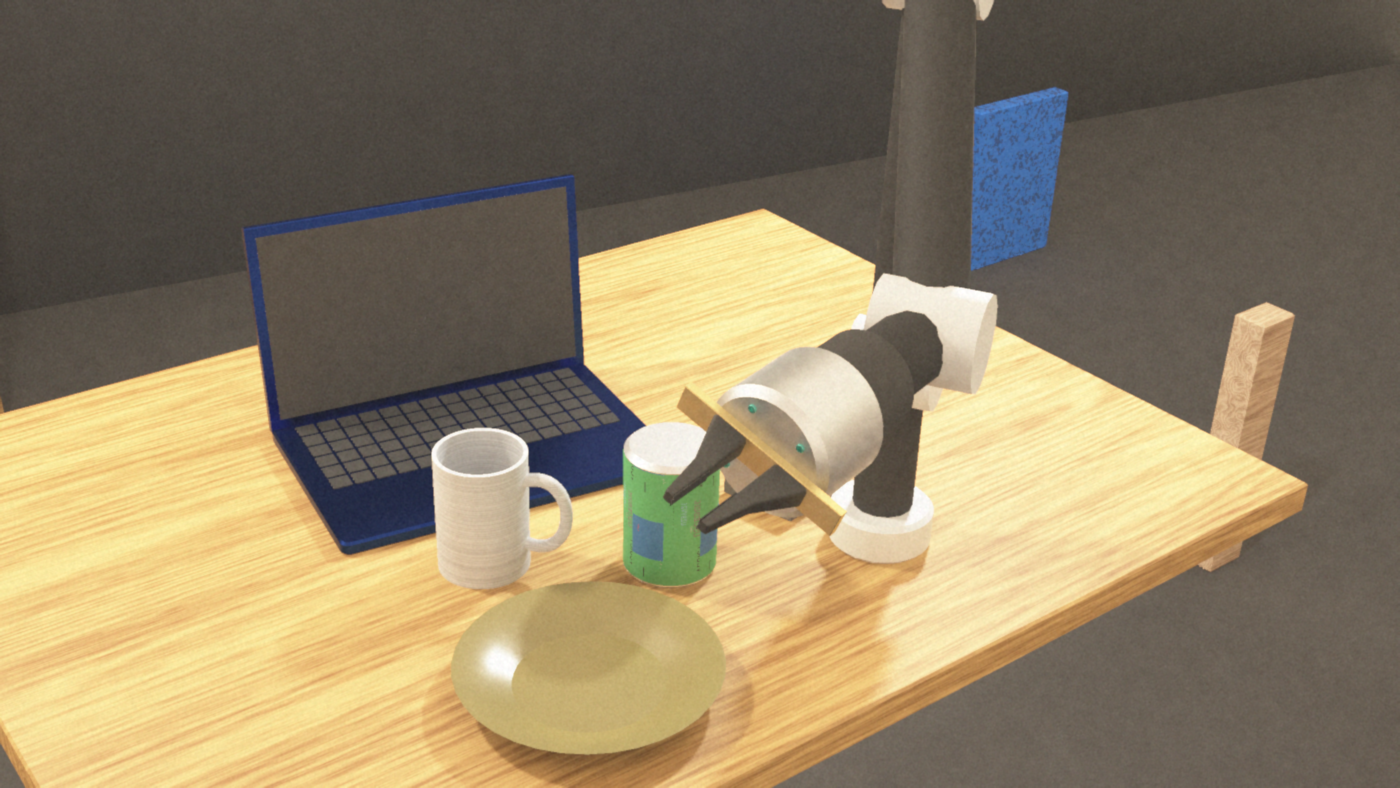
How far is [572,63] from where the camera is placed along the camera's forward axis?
3865 millimetres

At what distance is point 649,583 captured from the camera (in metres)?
1.243

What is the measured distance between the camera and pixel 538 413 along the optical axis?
4.766 feet

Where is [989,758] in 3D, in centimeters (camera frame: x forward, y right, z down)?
(231.3, 41.5, 52.3)

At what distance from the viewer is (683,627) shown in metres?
1.177

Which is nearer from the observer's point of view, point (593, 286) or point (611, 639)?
point (611, 639)

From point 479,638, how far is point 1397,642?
6.328 ft

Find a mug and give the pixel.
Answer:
[488, 508]

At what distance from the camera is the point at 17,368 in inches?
127.63

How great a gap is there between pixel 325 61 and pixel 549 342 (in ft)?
7.412

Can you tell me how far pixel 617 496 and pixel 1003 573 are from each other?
0.325 metres

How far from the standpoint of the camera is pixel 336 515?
1.299 meters

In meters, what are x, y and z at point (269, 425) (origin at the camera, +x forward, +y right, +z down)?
(1.417, -0.378, 0.028)

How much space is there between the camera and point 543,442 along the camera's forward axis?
1410 mm

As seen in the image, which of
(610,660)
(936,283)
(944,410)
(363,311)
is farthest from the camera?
(944,410)

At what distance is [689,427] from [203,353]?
2315mm

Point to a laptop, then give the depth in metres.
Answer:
(428, 350), 1.460 metres

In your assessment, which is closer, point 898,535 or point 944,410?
point 898,535

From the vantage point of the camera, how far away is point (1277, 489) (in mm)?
1402
